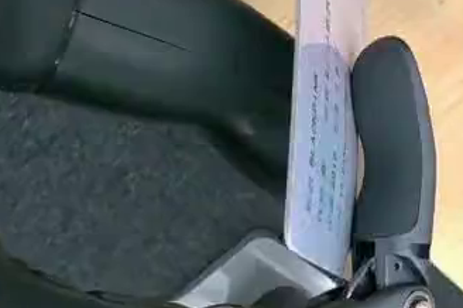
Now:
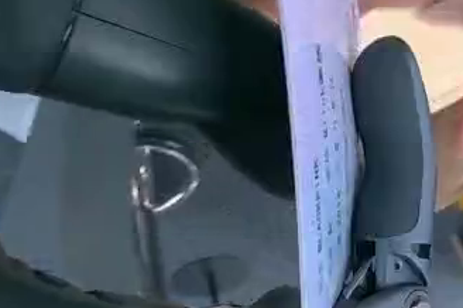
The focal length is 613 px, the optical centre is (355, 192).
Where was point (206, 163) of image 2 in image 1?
out of view
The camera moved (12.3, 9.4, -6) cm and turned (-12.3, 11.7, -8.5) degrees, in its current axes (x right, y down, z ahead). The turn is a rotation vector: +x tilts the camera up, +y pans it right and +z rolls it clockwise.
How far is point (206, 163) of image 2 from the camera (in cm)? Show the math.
Match in image 1: out of view, so can't triangulate
Estimated depth ≈ 175.5 cm
